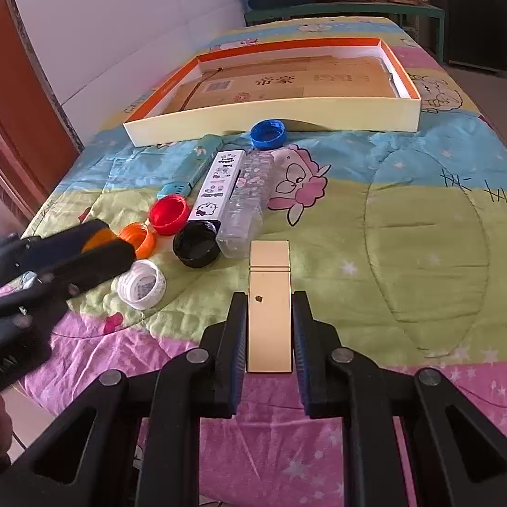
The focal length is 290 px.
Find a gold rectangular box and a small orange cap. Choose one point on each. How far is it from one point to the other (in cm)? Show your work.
Gold rectangular box: pixel (270, 311), depth ≈ 11.2 cm
Small orange cap: pixel (139, 239), depth ≈ 19.0 cm
Difference in the image plane ≈ 9.7 cm
Depth difference = 19.0 - 11.2 = 7.8 cm
Total distance = √(difference in the image plane² + depth difference²) = √(9.7² + 7.8²) = 12.4 cm
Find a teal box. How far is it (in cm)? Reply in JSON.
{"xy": [193, 171], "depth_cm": 22.6}
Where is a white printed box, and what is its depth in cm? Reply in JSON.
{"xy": [218, 185], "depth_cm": 20.4}
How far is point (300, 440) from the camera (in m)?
0.10
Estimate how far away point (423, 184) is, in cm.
18.4
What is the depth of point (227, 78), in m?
0.37
